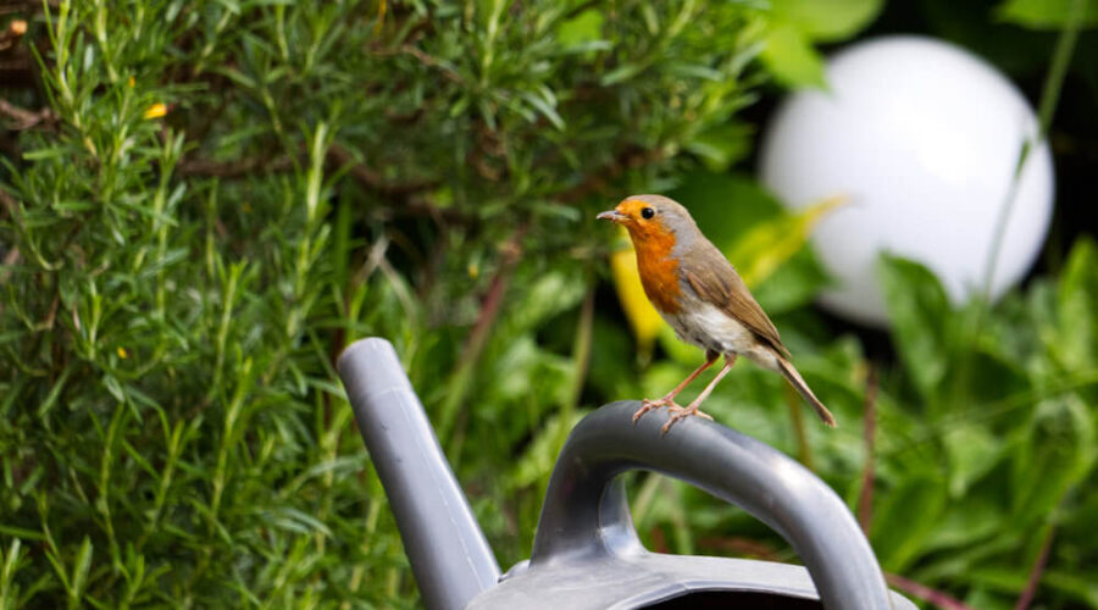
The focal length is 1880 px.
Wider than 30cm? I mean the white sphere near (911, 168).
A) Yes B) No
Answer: B
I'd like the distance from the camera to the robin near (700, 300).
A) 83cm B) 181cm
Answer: A
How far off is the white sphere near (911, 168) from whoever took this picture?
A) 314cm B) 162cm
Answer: B
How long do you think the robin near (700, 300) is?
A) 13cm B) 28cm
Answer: A
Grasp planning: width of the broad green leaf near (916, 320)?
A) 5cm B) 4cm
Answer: A
